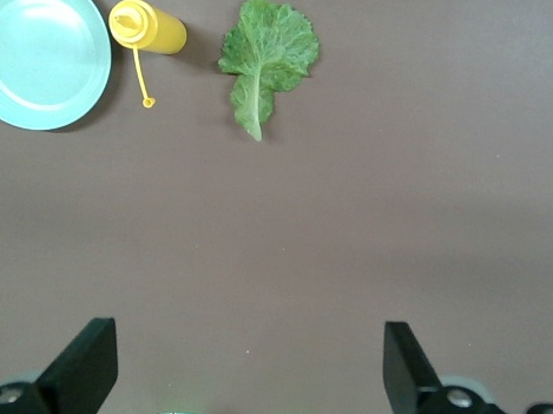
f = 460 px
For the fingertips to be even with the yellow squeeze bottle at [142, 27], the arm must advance 0.294 m.
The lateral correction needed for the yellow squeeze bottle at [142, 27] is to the left.
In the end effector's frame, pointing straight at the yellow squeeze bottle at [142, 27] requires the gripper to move up.
